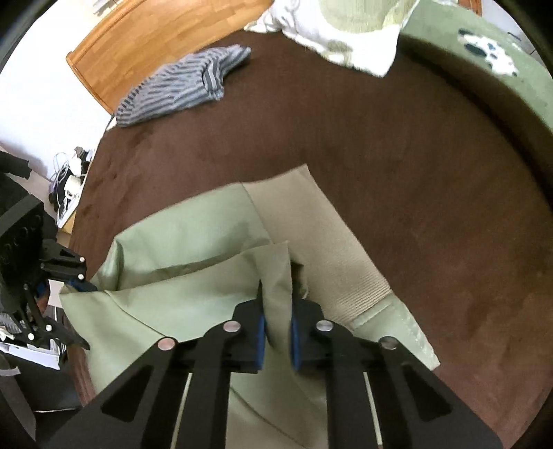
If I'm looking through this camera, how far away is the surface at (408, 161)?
8.1 inches.
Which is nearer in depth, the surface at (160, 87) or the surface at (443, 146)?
The surface at (443, 146).
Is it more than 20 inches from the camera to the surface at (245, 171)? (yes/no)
No.
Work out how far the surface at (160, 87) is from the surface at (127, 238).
17.4 inches.
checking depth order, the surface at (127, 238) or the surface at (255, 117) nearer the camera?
The surface at (127, 238).
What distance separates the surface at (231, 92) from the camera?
14.3 inches.
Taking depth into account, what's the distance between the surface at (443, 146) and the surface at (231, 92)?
15.3 inches.
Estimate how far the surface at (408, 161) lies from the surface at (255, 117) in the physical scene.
9.3 inches.
